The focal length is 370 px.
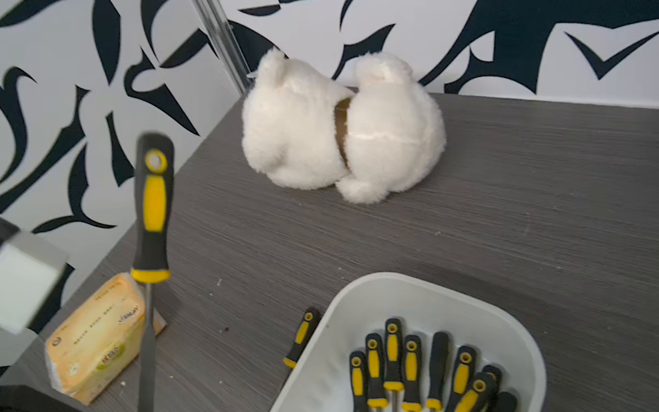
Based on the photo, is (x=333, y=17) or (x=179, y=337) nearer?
(x=179, y=337)

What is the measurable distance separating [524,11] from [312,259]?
358mm

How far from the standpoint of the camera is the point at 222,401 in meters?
0.367

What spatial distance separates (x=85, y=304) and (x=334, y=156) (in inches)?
14.83

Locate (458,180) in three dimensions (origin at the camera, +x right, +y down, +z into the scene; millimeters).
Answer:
(150, -25, 453)

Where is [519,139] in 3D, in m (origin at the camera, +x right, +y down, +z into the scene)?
(0.223, -0.071, 0.466)

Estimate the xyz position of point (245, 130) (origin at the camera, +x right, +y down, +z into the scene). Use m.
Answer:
(-0.103, -0.082, 0.452)

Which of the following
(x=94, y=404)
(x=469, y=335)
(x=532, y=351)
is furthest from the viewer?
(x=94, y=404)

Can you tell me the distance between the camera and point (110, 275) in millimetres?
553

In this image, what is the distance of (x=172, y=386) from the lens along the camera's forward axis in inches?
15.65

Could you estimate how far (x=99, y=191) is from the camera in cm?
61.7

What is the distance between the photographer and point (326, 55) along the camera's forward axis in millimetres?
653

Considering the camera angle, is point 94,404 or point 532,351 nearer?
point 532,351

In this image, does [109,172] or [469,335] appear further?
[109,172]

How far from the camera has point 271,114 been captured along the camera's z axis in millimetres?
424

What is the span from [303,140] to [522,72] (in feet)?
0.970

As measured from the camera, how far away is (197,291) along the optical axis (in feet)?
1.558

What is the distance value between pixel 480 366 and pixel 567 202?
190mm

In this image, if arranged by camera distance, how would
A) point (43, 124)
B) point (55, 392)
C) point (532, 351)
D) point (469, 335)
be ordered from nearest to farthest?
1. point (532, 351)
2. point (469, 335)
3. point (55, 392)
4. point (43, 124)

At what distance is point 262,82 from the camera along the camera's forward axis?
42.8 centimetres

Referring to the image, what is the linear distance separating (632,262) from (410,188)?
22.0 cm

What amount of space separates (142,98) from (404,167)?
492 millimetres

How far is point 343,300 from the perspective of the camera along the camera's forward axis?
1.064ft
